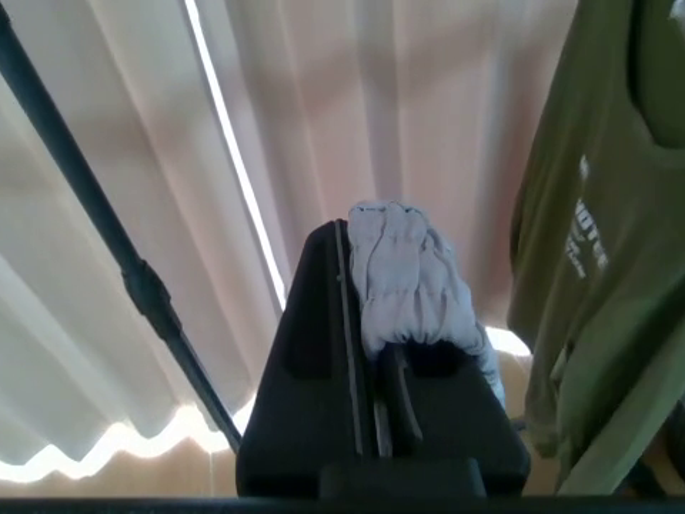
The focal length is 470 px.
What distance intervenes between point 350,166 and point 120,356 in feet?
2.067

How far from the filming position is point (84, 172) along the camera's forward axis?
33.5 cm

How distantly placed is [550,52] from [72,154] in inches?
26.10

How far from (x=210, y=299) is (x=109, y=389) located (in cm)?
34.4

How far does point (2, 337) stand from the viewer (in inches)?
33.41

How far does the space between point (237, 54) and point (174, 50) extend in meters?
0.077

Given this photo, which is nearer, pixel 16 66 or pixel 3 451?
pixel 16 66

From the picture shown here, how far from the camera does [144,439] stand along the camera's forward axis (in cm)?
117.9

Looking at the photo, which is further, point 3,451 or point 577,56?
point 3,451

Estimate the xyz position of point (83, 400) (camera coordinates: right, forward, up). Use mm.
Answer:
(-603, 1057, -333)

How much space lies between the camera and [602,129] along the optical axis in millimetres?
442

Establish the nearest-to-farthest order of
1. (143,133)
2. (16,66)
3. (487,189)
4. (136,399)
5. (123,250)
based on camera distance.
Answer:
(16,66)
(123,250)
(143,133)
(487,189)
(136,399)

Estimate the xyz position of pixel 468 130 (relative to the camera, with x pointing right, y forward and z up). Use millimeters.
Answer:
(196, 749, 199)

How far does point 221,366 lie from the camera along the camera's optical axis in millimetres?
1057

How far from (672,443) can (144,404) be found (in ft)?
3.768

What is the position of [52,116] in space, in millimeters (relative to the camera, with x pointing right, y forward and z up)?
(-194, 301, 94)

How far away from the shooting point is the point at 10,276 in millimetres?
733

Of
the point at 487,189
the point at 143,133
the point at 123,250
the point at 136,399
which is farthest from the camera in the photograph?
the point at 136,399

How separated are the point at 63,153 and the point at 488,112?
0.604 metres

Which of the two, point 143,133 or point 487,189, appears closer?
point 143,133

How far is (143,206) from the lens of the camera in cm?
72.7

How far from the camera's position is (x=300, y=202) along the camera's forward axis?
0.776 m

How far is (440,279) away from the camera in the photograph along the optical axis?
4.11 inches
